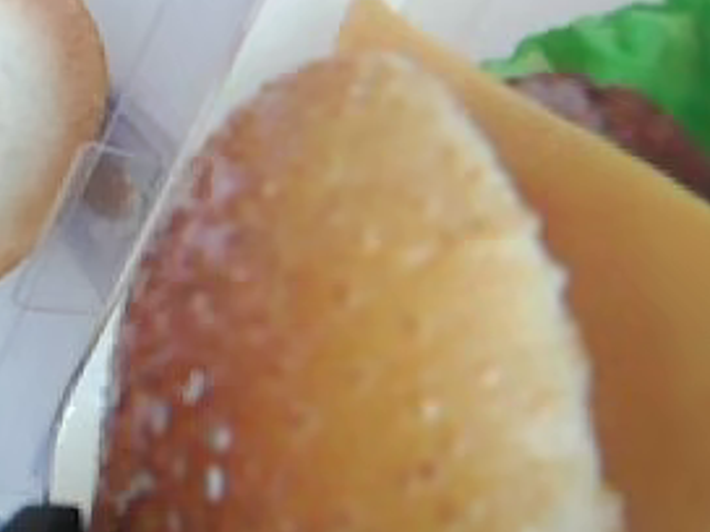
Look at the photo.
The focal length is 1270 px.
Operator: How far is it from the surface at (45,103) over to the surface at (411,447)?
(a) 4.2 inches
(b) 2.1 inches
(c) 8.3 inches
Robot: c
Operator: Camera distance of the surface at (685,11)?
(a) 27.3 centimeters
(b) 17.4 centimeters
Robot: b
